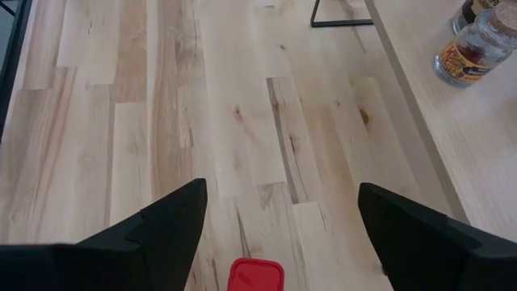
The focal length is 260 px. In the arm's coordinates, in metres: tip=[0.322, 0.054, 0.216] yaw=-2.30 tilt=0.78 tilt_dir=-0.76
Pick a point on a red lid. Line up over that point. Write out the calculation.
Red lid: pixel (255, 274)
Where the gripper would land: (262, 240)
Error right in the image ≈ -0.009 m
Error up in the image ≈ -0.035 m
Image right, in the arm's axes = (cos(yaw), sin(yaw)) = (cos(-2.30), sin(-2.30)) = (-0.666, -0.746)
Image up, in the arm's axes = (-sin(yaw), cos(yaw)) = (0.746, -0.666)
Move = error right × image right + error up × image up = -0.009 × (-0.666, -0.746) + (-0.035) × (0.746, -0.666) = (-0.020, 0.030) m
Goal = tip + move = (0.322, 0.054) + (-0.020, 0.030) = (0.302, 0.084) m
Length of the move = √((-0.020)² + 0.030²) = 0.036 m
Already lined up (within 0.02 m)? 0.036 ≥ 0.02, so no
